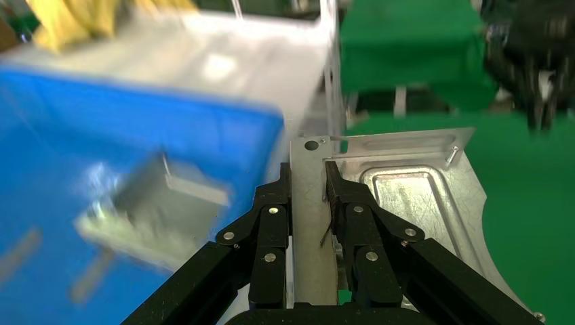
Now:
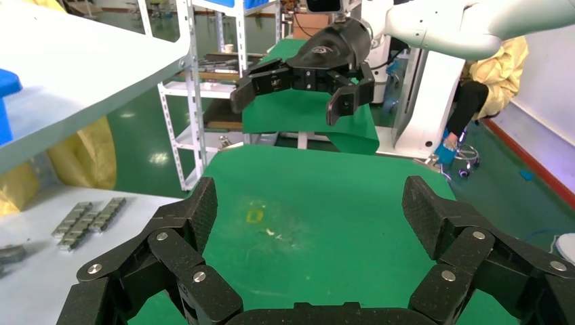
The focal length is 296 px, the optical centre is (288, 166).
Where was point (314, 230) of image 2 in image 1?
[538, 219]
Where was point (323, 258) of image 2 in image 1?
[562, 254]
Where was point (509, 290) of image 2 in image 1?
on the gripper
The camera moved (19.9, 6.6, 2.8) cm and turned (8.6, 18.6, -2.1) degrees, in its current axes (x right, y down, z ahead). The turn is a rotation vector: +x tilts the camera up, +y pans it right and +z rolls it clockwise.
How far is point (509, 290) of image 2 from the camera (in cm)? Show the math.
In image 1: it moves with the camera, so can't triangulate
Depth by eye ≈ 9.8 cm
